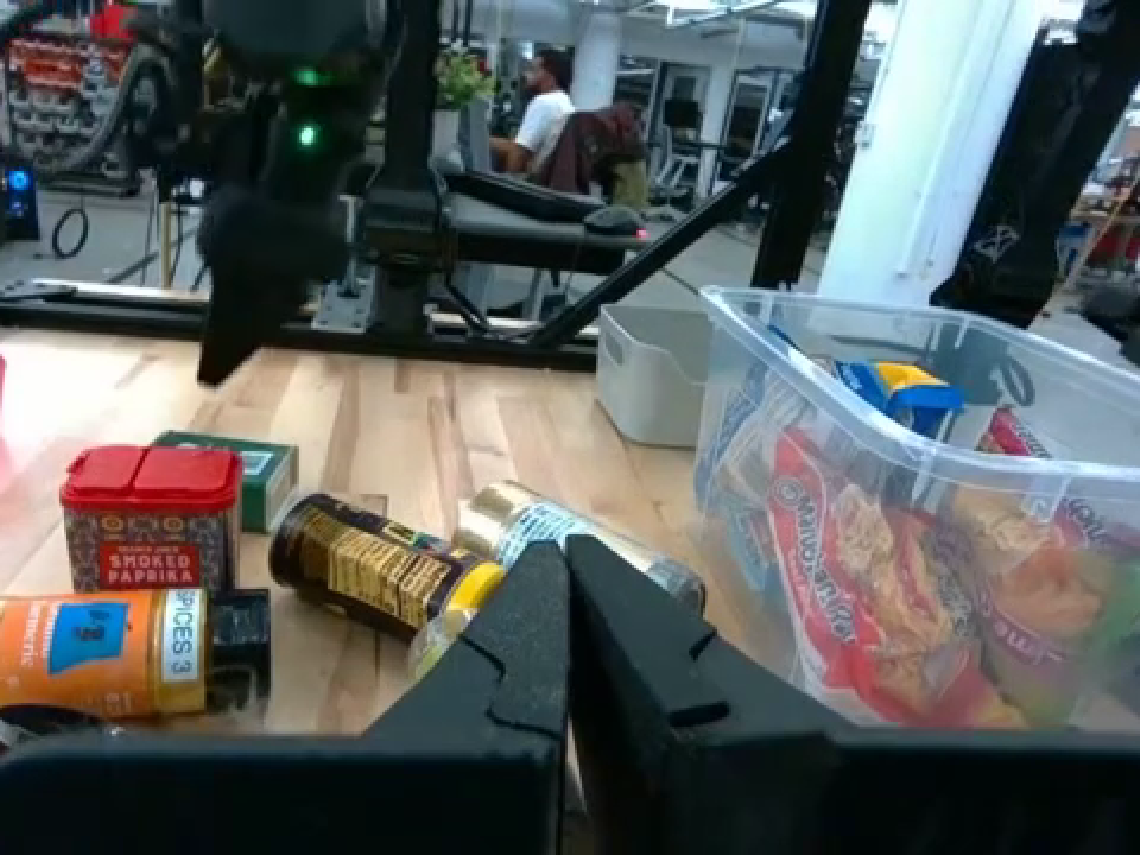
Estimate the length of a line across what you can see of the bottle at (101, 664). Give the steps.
True span ≈ 4.4 cm
Opposite edges: (98, 595), (104, 718)
Span in pixels = √((104 − 98)² + (718 − 595)²) = 123 px
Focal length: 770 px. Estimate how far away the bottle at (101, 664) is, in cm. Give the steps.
Depth = focal length × true span ÷ span in pixels = 770 × 4.4 ÷ 123 = 27.5 cm
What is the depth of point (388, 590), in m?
0.331
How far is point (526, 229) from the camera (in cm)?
113.5
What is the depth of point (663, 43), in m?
3.840
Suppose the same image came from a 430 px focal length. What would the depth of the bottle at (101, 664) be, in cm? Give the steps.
Depth = focal length × true span ÷ span in pixels = 430 × 4.4 ÷ 123 = 15.4 cm
